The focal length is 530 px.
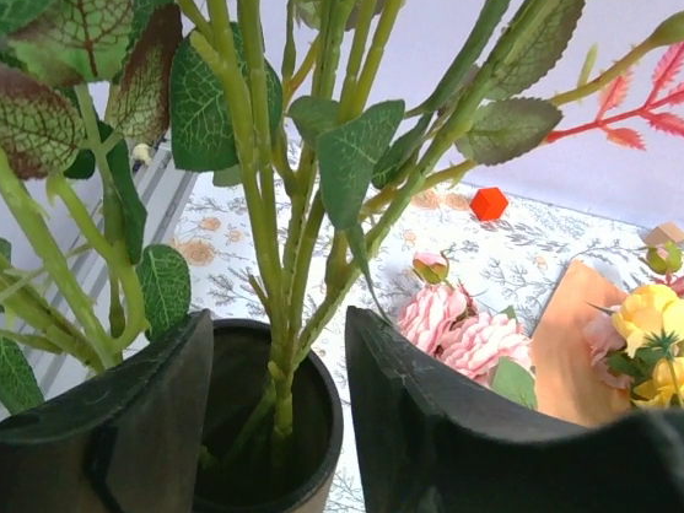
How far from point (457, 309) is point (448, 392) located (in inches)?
13.83

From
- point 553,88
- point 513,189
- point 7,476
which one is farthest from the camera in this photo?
point 513,189

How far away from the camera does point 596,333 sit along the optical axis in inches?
18.84

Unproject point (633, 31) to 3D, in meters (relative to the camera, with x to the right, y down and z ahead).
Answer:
(0.254, -0.199, 0.489)

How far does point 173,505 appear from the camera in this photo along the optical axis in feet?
0.333

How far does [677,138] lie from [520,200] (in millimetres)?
157

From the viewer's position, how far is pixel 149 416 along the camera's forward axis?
82 millimetres

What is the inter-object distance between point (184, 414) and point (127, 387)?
0.031 meters

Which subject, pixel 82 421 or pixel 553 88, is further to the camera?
pixel 553 88

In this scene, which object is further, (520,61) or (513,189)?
(513,189)

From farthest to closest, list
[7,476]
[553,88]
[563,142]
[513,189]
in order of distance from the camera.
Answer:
1. [513,189]
2. [563,142]
3. [553,88]
4. [7,476]

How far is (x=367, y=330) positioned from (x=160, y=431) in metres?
0.051

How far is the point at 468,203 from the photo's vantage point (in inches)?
23.58

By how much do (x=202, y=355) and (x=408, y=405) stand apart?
0.068 metres

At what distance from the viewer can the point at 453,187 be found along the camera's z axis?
613 mm

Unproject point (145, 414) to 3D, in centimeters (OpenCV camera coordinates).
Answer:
(-3.1, 2.5, 8.0)

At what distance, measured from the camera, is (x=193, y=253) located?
0.468 meters

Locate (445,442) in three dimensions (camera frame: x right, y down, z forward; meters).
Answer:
(0.012, 0.021, 0.062)

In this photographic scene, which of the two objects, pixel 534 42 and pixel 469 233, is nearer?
pixel 534 42

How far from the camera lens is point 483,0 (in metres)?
0.479

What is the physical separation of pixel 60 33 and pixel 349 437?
0.353 m

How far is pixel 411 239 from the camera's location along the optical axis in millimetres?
543

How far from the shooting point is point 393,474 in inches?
3.49
